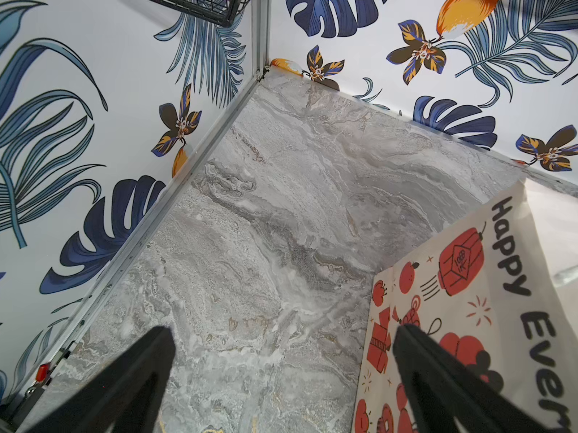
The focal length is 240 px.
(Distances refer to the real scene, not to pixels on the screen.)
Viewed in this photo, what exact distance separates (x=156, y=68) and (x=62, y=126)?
145mm

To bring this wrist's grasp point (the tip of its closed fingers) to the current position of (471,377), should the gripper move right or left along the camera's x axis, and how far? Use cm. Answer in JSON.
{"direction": "right", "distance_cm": 5.2}

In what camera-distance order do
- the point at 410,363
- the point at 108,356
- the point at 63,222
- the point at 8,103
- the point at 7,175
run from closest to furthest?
the point at 410,363 → the point at 8,103 → the point at 7,175 → the point at 63,222 → the point at 108,356

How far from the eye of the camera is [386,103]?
1.873 ft

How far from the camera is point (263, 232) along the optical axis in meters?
0.409

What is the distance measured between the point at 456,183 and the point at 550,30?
25.5cm

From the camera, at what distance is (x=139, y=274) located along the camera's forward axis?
361mm

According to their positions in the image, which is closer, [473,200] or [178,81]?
[178,81]

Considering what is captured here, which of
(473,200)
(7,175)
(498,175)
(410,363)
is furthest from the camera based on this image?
(498,175)

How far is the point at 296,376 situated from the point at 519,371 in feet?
0.821

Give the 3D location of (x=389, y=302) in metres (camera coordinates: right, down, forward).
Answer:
(0.130, 0.103, 0.323)

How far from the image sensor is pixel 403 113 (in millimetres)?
573

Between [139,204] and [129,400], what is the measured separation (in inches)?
15.58

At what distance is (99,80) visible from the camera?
260mm

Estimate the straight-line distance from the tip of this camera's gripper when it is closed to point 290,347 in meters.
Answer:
0.278

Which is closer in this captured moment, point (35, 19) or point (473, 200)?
point (35, 19)

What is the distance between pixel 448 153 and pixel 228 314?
531 mm

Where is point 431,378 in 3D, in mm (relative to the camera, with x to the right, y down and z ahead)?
(45, 48, 80)

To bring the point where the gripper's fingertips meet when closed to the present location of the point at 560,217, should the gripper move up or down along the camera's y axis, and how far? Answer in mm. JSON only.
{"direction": "up", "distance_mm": 45}

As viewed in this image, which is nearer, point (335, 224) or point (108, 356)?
point (108, 356)

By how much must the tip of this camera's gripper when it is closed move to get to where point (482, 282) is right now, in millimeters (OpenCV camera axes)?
(153, 3, 98)

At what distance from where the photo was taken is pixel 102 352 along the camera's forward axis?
0.321m

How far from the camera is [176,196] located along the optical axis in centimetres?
42.4

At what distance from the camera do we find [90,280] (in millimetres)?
368

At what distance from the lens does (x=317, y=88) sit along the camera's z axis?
56.5 centimetres

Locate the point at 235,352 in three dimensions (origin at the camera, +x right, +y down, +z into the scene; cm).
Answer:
(-7.3, 17.1, 33.7)

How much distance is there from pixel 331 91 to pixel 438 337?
515 millimetres
